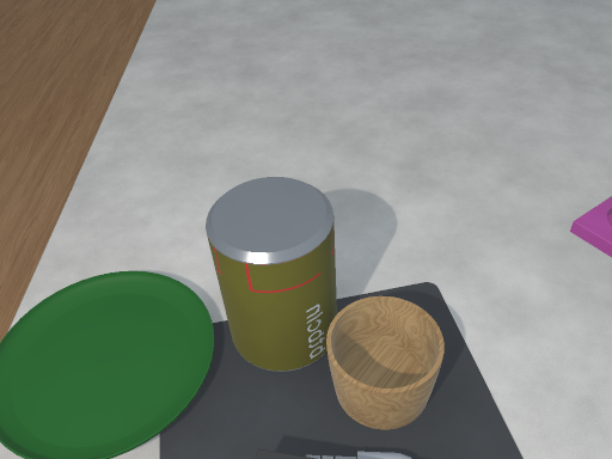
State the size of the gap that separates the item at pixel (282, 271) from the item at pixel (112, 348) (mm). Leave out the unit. 11
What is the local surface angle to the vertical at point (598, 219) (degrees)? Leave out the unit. 90
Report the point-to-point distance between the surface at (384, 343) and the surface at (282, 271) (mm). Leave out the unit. 110
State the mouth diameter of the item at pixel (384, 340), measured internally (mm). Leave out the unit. 62
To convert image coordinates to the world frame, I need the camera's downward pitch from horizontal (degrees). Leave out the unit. 43
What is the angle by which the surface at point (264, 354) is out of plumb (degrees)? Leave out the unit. 0
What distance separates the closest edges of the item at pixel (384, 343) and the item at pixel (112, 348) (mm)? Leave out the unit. 79
